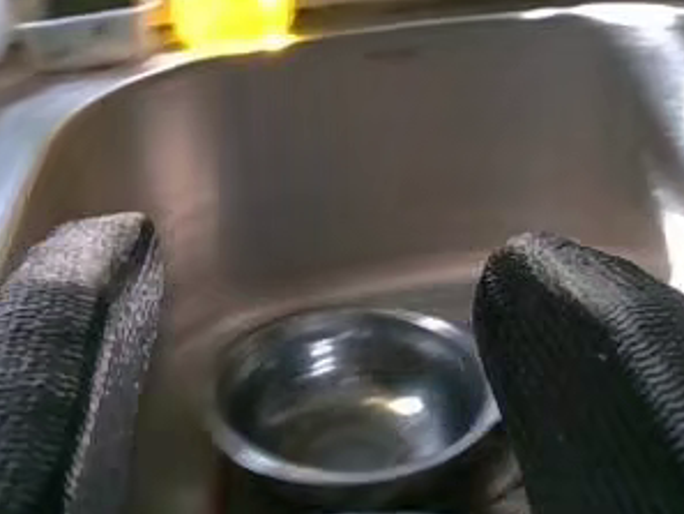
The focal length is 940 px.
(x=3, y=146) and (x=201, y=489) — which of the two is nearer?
(x=3, y=146)

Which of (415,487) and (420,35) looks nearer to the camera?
(415,487)

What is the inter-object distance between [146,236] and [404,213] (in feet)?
1.81

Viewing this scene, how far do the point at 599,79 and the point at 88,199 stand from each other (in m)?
0.33

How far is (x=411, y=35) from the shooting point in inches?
23.55

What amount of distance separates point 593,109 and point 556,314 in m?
0.56

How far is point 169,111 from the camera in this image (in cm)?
55.2

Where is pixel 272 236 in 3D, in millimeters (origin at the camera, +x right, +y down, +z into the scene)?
(-46, -14, 618)

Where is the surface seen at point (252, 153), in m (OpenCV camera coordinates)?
(-0.058, -0.067, 0.595)

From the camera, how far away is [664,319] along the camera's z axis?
0.254 ft

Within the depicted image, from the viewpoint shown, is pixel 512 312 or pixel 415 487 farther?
pixel 415 487

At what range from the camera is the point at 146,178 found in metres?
0.54

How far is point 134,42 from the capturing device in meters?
0.55

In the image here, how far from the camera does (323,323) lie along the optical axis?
0.59 m

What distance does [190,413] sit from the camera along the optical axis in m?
0.54

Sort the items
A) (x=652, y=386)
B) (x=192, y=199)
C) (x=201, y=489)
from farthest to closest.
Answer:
(x=192, y=199), (x=201, y=489), (x=652, y=386)

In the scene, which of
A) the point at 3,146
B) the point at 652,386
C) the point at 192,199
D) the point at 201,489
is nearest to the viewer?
the point at 652,386

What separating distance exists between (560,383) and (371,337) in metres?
0.50

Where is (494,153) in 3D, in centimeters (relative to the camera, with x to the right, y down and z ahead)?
(10.1, -7.0, 63.2)

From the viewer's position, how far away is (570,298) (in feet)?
0.28

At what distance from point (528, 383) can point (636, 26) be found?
547 millimetres

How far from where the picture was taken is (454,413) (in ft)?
1.76

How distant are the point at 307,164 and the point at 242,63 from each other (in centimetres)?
8.1
